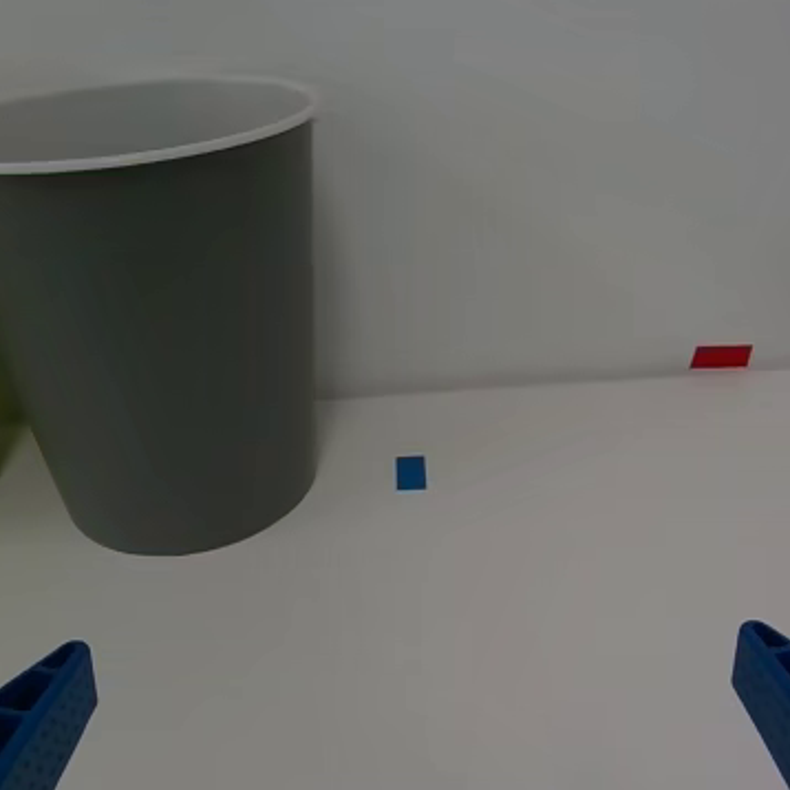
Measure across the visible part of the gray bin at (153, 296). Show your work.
Physical size ≈ 27.2 cm
Edges: (105, 87), (108, 546)
Size in the image = √((108 − 105)² + (546 − 87)²) = 459 px
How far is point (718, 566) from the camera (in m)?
0.466
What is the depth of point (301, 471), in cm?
52.3
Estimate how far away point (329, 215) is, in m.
0.574
